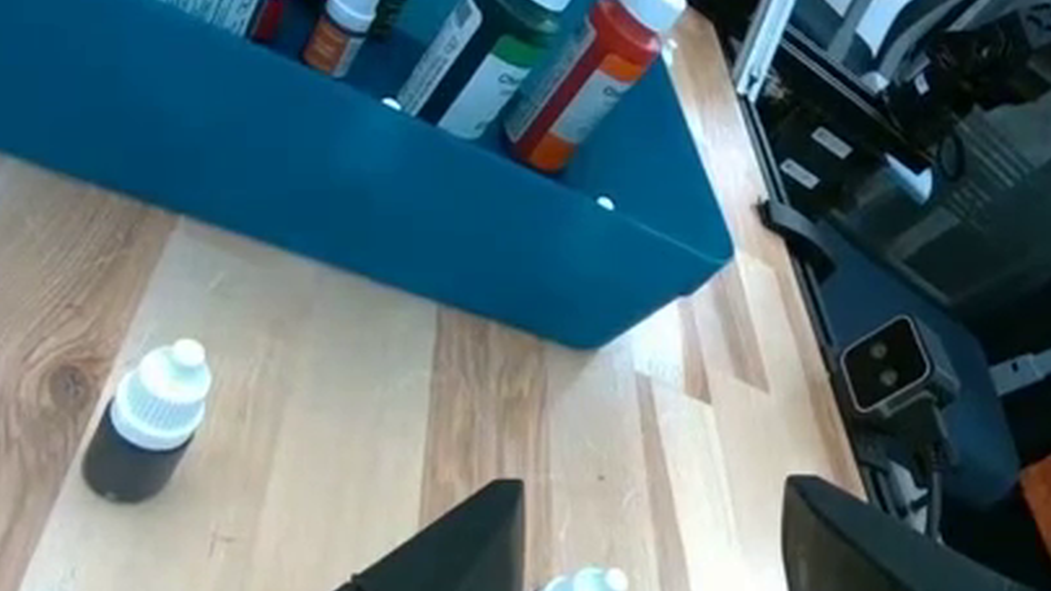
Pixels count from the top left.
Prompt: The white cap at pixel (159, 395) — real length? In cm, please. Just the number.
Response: 2.5

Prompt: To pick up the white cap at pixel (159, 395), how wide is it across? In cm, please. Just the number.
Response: 1.7

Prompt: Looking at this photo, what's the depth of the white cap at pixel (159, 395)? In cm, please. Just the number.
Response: 17.4

